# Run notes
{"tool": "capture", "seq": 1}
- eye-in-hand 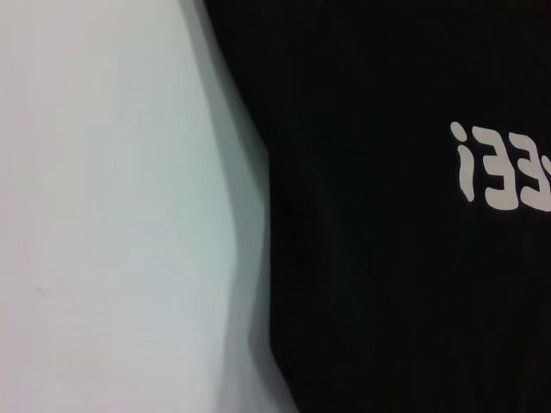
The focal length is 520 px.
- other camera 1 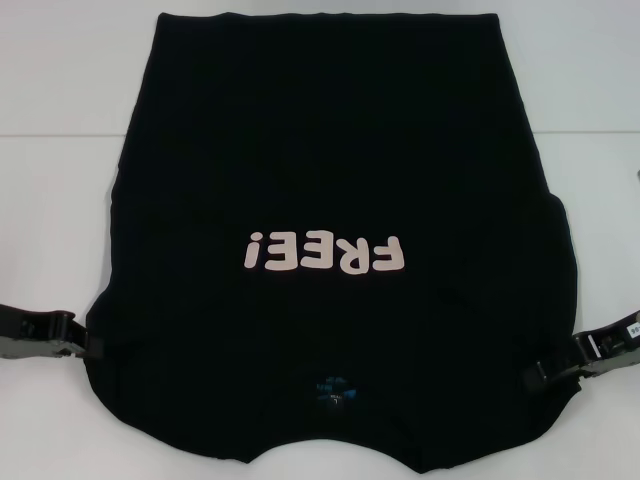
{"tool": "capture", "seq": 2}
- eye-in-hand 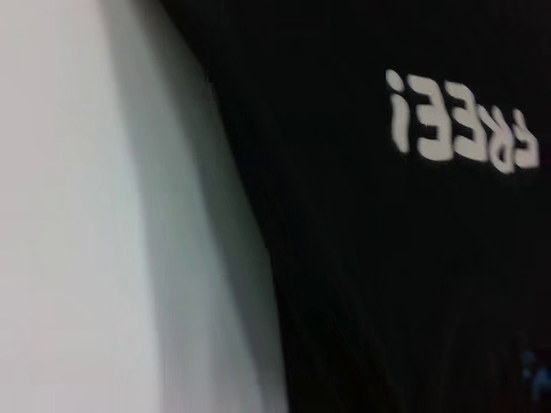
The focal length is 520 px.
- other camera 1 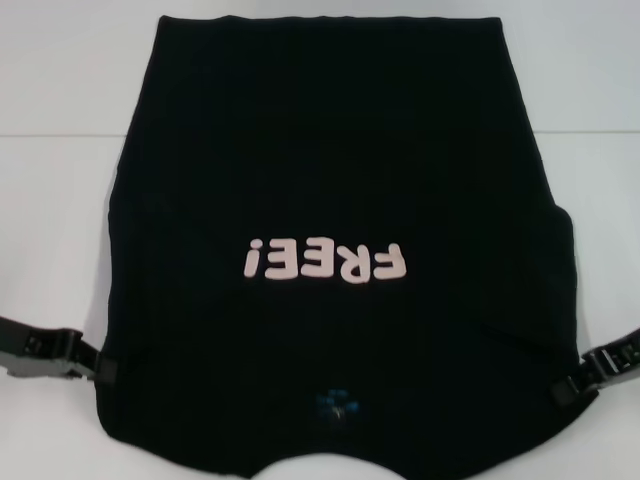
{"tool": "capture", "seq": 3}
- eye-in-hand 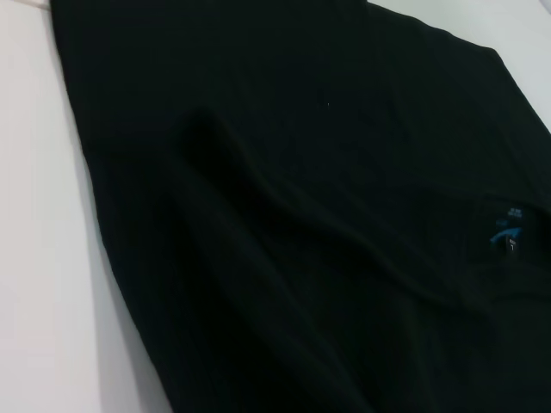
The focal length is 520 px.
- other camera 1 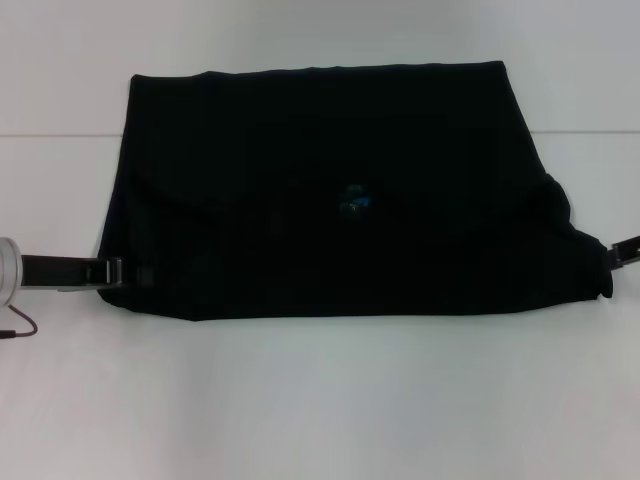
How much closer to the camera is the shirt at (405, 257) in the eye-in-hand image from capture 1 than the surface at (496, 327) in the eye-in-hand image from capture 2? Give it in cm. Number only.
6.4
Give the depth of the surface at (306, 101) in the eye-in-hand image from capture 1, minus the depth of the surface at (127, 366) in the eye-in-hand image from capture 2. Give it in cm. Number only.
6.4
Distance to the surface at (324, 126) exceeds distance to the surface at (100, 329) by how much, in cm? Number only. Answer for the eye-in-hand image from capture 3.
15.4
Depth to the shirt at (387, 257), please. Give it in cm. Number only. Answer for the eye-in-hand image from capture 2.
26.2
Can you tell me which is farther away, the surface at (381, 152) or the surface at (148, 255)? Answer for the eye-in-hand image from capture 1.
surface at (381, 152)
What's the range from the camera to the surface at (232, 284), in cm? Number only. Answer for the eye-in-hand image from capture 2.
21.0
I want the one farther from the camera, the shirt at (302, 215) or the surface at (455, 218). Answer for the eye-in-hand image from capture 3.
surface at (455, 218)
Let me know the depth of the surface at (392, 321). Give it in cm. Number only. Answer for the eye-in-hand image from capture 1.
22.9
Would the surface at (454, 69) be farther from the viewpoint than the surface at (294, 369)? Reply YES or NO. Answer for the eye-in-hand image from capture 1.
YES
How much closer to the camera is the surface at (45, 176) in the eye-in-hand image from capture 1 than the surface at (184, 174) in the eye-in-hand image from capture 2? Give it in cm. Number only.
3.5
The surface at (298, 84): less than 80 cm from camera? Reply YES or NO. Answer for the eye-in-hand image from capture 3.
YES
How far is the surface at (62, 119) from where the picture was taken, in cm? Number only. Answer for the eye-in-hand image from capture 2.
18.2
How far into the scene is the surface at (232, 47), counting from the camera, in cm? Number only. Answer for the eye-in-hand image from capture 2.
22.9
